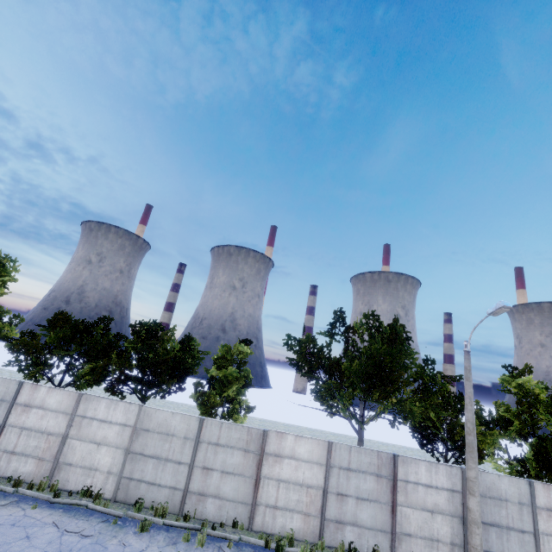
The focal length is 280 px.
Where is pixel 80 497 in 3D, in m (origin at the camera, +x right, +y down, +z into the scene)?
(-8.04, 9.11, 11.36)

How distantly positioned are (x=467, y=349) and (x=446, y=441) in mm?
9719

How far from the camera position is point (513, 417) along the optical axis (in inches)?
598

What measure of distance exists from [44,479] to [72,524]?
3.36 metres

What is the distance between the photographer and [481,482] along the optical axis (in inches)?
468

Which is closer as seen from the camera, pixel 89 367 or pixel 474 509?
pixel 474 509

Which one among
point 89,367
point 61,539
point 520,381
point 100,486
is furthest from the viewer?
point 89,367

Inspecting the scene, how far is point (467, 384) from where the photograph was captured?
11844mm

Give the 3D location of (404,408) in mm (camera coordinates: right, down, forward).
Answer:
(6902, 7087, 14773)

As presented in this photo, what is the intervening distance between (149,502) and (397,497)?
10.4m

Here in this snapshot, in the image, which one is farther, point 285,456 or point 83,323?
point 83,323

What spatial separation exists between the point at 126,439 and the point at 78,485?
243cm

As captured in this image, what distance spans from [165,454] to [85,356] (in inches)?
342

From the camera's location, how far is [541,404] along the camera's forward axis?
1456 centimetres

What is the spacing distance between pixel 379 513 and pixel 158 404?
1112 inches

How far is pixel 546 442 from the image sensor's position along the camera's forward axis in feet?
45.0

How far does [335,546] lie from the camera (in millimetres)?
11117

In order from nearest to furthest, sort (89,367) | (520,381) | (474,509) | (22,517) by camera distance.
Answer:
1. (22,517)
2. (474,509)
3. (520,381)
4. (89,367)

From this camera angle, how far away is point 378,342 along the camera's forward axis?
1573 centimetres

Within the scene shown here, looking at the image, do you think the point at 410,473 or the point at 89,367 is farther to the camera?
the point at 89,367

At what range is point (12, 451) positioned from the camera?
39.4 feet

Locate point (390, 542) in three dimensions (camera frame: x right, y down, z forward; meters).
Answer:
(4.63, 10.81, 11.17)

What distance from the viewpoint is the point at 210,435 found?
12195 mm
